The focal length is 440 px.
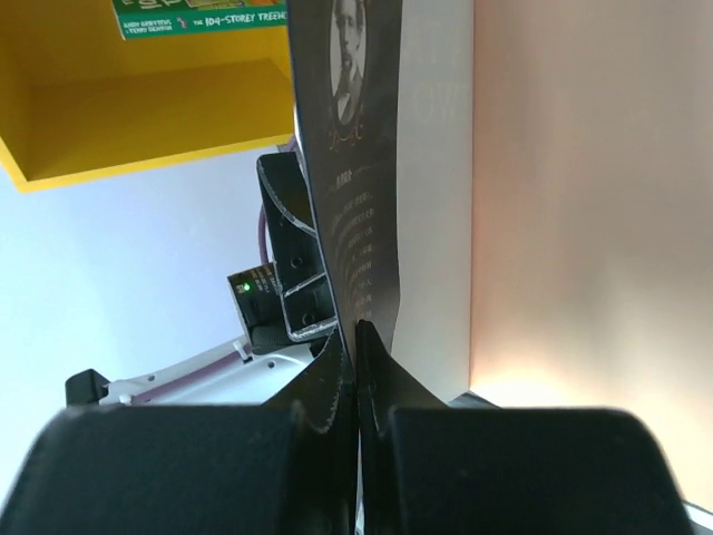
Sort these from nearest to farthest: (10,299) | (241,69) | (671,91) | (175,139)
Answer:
(671,91), (175,139), (241,69), (10,299)

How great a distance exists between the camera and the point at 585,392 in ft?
0.94

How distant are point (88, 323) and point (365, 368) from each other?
0.84 m

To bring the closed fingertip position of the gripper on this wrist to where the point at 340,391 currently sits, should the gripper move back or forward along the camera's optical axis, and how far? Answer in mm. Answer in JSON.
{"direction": "back", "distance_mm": 64}

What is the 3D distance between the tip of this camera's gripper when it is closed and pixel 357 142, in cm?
6.2

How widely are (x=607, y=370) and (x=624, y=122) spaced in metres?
0.14

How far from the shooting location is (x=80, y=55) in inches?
21.60

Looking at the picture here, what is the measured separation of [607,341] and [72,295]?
2.754 feet

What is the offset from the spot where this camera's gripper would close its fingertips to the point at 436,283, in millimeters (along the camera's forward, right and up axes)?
(152, 54, 12)

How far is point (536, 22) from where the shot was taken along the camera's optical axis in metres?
0.24

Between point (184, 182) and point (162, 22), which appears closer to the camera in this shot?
point (162, 22)

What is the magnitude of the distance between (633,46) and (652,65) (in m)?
0.01

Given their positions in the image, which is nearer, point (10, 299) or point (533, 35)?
point (533, 35)

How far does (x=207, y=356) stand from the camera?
36.9 centimetres

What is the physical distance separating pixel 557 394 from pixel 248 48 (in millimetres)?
626

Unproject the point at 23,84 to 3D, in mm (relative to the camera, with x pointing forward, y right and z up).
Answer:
(512, -399, 223)

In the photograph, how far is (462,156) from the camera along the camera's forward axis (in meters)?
0.29

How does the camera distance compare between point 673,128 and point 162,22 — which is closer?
point 673,128

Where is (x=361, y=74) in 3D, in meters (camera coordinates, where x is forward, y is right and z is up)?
(0.120, 0.000, 0.055)

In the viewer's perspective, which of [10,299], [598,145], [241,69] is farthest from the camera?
[10,299]

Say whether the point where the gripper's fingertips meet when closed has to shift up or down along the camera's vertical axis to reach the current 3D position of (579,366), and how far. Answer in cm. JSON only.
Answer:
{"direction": "down", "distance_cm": 4.2}

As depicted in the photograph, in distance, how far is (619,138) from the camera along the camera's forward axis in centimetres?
21.5

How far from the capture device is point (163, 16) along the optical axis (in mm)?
388

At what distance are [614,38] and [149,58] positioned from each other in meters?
0.59

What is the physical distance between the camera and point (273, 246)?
0.761 feet

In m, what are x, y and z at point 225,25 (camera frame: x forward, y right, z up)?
(0.416, -0.130, 0.238)

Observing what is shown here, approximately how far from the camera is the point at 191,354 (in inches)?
32.98
